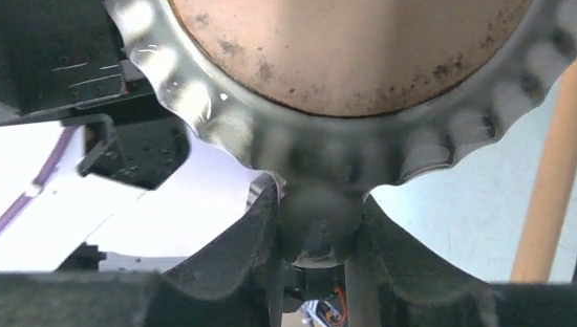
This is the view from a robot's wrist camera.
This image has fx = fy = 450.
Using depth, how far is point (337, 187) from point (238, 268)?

3.7 cm.

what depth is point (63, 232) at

37.6 cm.

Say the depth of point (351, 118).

10.5 cm.

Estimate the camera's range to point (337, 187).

10.7 cm.

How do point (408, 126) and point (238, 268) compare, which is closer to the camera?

Point (238, 268).

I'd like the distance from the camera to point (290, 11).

9.7 cm.

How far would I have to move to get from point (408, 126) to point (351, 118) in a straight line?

1.3 cm.

